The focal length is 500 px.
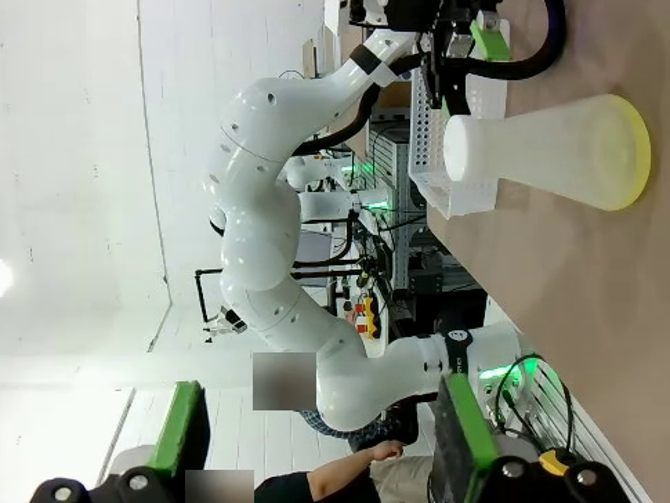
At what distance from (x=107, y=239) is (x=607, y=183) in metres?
4.68

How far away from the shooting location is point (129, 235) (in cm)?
447.1

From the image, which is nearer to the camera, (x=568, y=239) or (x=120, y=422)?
(x=568, y=239)

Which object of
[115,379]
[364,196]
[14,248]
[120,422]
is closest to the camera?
[364,196]

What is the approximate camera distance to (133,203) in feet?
14.43

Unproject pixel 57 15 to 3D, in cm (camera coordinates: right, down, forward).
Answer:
(-234.6, -205.6, 351.5)

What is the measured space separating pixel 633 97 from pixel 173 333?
434.6cm

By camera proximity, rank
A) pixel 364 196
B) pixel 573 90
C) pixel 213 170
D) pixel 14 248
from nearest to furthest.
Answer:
pixel 573 90 < pixel 213 170 < pixel 364 196 < pixel 14 248

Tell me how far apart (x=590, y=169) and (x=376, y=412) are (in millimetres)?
606

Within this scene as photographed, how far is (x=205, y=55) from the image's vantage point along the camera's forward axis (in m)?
4.09

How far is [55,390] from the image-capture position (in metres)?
3.32

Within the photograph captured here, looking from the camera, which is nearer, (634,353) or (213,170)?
(634,353)

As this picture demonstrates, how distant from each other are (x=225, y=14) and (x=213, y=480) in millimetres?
4529

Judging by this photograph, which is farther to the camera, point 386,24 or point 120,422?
point 120,422

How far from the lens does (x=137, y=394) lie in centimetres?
343.0

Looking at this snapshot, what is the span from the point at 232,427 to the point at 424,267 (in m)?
1.89

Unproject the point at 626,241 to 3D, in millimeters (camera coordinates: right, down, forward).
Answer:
(267, -11, 406)

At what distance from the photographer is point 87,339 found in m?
4.01

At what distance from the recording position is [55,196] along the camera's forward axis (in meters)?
4.06

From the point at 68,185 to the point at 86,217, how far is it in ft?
1.15

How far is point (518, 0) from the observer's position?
544 millimetres

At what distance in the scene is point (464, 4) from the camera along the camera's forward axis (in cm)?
36.7

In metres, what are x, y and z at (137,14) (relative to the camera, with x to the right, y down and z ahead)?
(-1.686, -2.084, 3.802)
